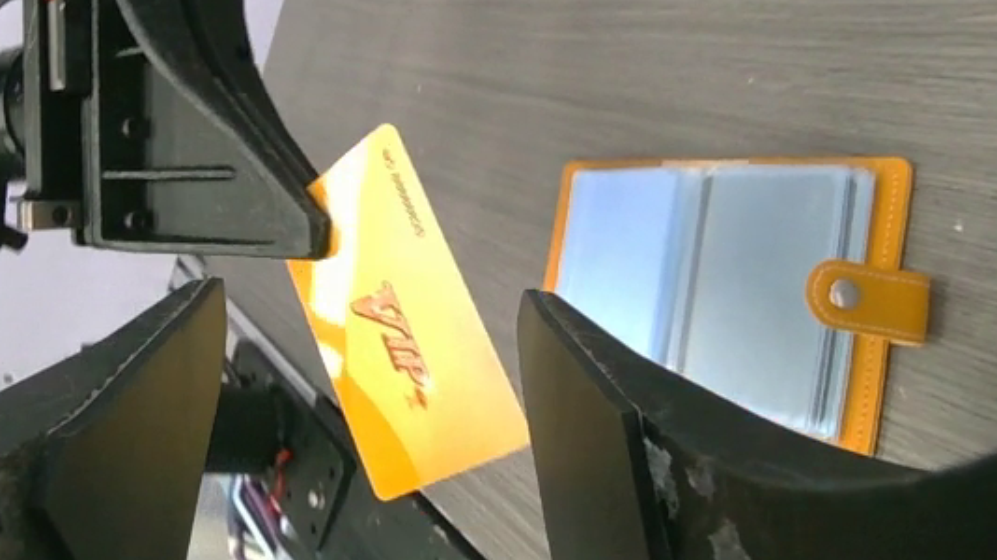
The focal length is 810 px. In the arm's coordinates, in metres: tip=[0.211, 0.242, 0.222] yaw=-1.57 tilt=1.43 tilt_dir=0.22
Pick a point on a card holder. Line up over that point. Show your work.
Card holder: at (697, 241)
Where the gripper would land: (914, 421)
Gap right in the image ≈ -0.057 m
Gap up in the image ≈ 0.079 m
Image right, in the arm's axes = (cos(yaw), sin(yaw)) = (cos(-1.57), sin(-1.57)) = (0.001, -1.000)
Image up, in the arm's axes = (-sin(yaw), cos(yaw)) = (1.000, 0.001)
Move = gap right · image right + gap up · image up = -0.057 · (0.001, -1.000) + 0.079 · (1.000, 0.001) = (0.079, 0.057) m
Goal = tip + move = (0.211, 0.242) + (0.079, 0.057) = (0.290, 0.299) m
Distance to move = √(0.079² + 0.057²) = 0.097 m
Lined up already (within 0.02 m)? 0.097 ≥ 0.02, so no
